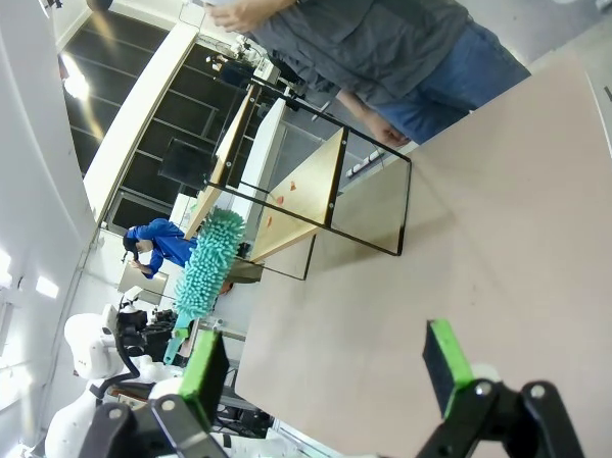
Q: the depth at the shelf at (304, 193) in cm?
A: 70.9 cm
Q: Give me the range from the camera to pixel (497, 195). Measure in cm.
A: 47.2 cm
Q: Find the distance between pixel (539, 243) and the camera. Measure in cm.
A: 38.2 cm
